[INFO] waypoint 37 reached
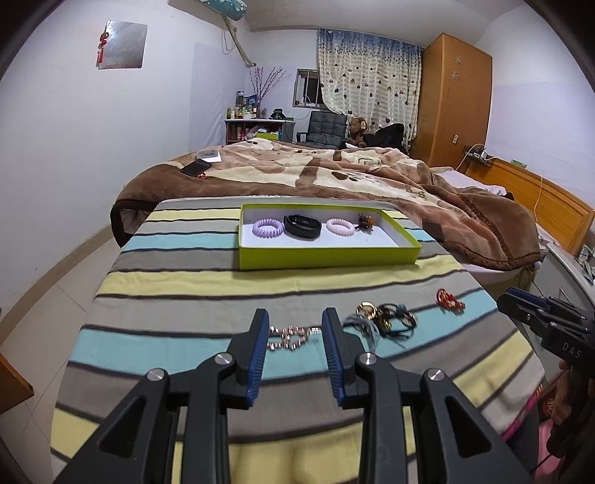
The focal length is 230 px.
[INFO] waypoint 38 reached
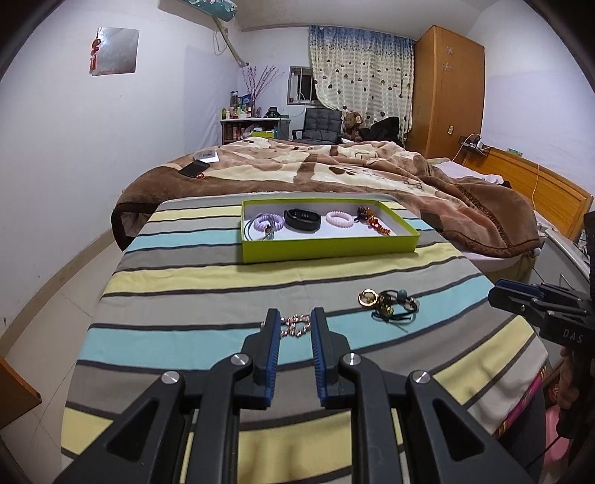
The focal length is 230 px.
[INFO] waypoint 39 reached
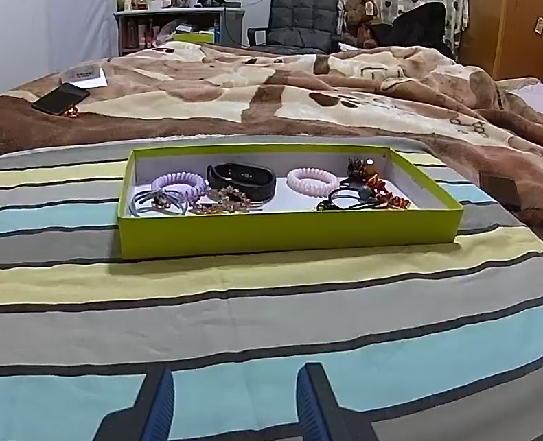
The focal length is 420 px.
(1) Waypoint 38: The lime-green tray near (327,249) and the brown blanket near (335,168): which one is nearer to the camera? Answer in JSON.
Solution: {"answer": "lime-green tray"}
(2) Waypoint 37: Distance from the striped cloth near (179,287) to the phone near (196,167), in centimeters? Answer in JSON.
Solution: {"answer_cm": 79}
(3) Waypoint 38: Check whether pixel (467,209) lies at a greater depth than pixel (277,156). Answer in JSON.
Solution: {"answer": false}
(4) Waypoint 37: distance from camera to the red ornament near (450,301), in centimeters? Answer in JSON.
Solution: {"answer_cm": 26}
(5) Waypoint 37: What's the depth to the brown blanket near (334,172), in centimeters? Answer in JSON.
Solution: {"answer_cm": 99}
